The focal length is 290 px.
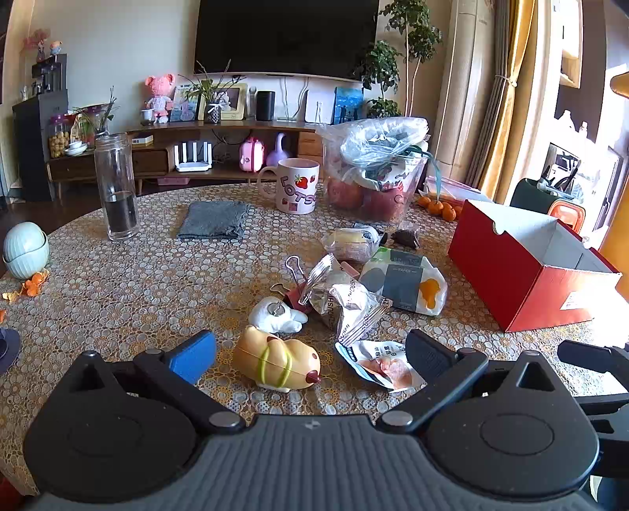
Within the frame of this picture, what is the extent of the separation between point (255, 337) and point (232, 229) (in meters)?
0.271

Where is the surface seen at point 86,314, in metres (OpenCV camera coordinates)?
(-0.280, 0.066, 0.284)

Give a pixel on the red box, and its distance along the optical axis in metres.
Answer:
(527, 271), 0.293 metres

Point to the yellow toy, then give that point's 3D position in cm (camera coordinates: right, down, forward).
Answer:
(277, 361), at (-2.7, 8.0, 22.7)

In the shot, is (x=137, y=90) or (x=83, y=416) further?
(x=137, y=90)

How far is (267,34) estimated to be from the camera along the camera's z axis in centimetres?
148.5

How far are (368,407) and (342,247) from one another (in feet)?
0.769

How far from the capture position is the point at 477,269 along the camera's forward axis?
40.4 centimetres

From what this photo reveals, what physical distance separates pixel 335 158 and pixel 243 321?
359 mm

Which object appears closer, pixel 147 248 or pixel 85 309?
pixel 85 309

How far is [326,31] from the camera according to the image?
4.862ft

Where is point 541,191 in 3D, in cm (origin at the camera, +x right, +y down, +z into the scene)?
(53.8, -16.6, 52.0)

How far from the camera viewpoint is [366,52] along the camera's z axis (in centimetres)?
152.9

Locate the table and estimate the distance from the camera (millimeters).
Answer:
(117, 283), 341 millimeters

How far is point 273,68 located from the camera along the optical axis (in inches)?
64.41

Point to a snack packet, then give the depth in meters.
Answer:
(383, 363), 0.262 meters

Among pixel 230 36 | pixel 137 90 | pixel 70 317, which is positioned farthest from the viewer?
pixel 137 90

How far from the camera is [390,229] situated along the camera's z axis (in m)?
0.555

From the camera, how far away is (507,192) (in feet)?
5.051

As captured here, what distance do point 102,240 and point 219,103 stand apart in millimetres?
1579

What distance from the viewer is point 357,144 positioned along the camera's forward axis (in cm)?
50.8
